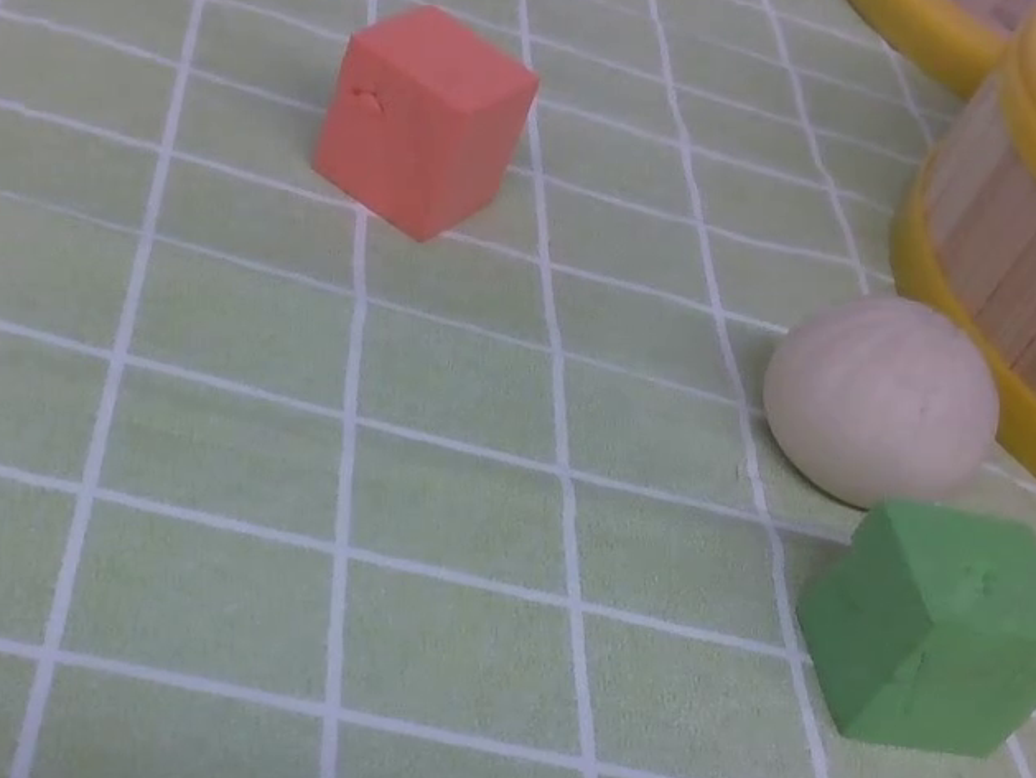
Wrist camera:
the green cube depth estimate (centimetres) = 27.6
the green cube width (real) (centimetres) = 5.4
